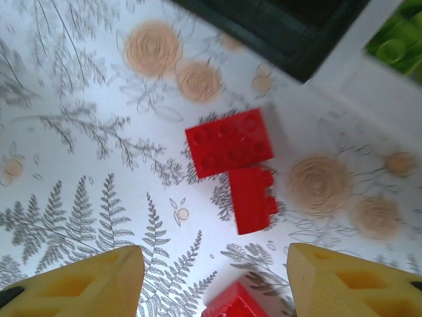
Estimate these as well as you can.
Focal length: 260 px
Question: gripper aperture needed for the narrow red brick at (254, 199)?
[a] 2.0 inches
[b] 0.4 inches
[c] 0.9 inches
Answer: [c]

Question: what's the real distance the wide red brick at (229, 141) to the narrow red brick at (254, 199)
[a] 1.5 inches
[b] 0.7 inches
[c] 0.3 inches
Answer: [a]

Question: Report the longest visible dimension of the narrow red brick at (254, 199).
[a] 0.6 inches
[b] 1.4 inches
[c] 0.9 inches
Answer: [b]

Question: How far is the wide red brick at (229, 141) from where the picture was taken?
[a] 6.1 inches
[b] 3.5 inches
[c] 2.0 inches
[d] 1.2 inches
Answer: [a]

